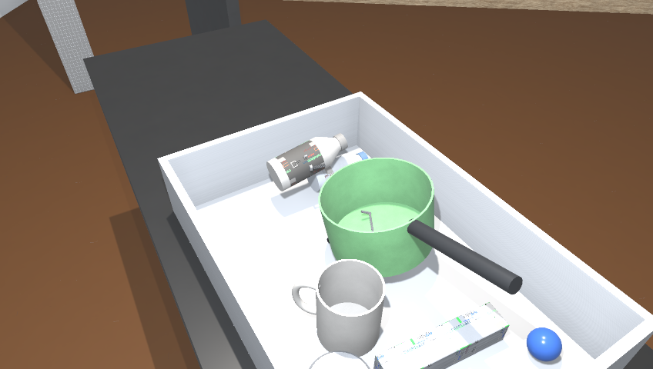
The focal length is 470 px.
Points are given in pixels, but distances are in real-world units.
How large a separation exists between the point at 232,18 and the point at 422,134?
1084 millimetres

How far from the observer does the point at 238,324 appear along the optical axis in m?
0.622

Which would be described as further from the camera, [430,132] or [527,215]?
[430,132]

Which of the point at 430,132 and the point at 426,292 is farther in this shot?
the point at 430,132

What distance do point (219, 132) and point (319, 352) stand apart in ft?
1.841

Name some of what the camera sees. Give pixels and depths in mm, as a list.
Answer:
- ball [544,344]: 599 mm
- bottle [303,157]: 792 mm
- pot [391,207]: 791 mm
- mug [347,297]: 677 mm

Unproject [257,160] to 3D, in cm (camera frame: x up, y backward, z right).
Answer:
(4.4, -85.7, -12.6)

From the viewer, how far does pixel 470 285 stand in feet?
2.340

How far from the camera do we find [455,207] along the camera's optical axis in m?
0.766

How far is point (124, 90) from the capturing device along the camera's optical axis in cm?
115.2

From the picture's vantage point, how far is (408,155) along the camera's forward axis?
830 millimetres

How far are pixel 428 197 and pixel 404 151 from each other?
14.3 centimetres

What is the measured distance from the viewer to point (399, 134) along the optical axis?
0.831m

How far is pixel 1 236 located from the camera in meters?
1.790

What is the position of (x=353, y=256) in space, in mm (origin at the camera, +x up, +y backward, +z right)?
(-103, -673, 38)

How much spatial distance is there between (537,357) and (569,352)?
59mm

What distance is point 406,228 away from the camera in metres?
0.631

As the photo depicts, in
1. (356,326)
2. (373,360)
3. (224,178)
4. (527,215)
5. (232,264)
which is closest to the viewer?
(356,326)
